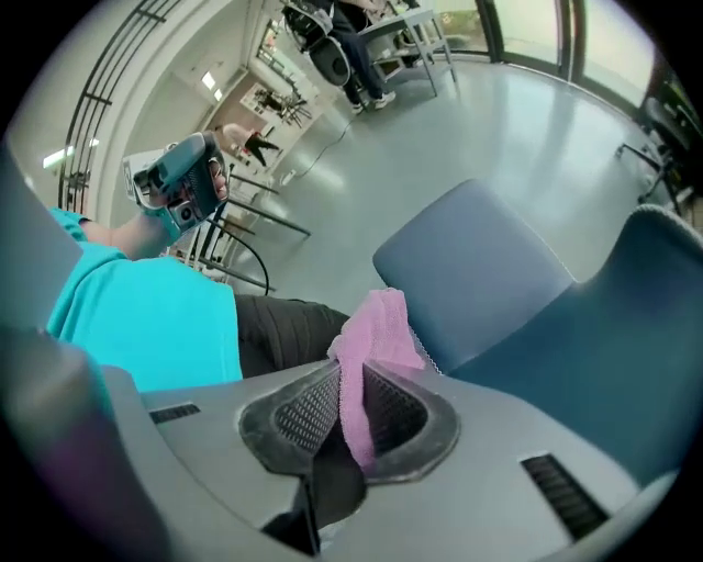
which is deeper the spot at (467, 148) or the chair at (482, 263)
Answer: the spot at (467, 148)
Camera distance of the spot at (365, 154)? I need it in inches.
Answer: 48.2 inches
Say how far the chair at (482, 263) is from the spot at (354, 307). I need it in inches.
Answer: 29.8 inches
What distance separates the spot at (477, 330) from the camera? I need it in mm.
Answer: 282 millimeters
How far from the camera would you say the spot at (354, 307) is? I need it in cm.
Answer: 97.9 centimeters
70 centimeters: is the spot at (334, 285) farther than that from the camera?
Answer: yep
